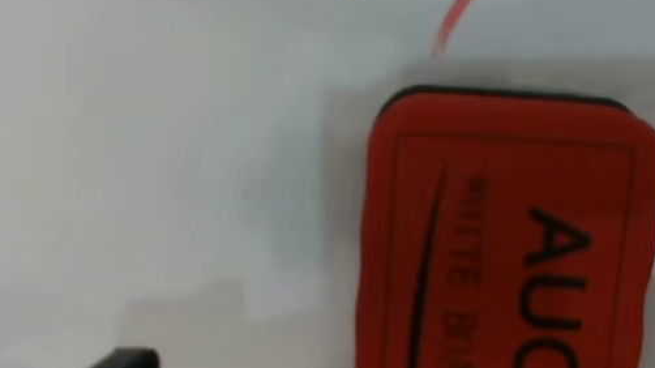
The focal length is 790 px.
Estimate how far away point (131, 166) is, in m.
0.178
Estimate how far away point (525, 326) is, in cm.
16.2
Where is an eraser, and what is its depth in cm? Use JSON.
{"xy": [516, 311], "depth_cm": 16.1}
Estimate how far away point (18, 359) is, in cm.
18.7
